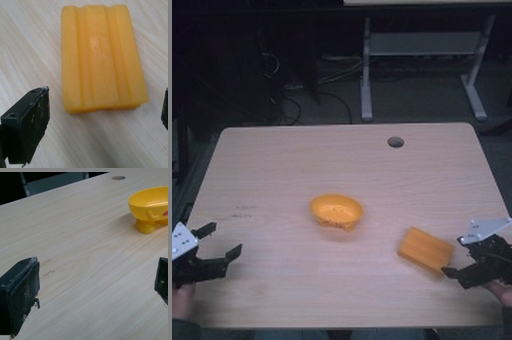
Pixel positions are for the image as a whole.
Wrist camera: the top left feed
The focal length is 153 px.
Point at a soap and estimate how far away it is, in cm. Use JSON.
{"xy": [101, 55], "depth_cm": 13.9}
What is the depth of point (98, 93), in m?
0.129
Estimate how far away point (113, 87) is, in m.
0.131
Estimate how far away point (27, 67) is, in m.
0.163
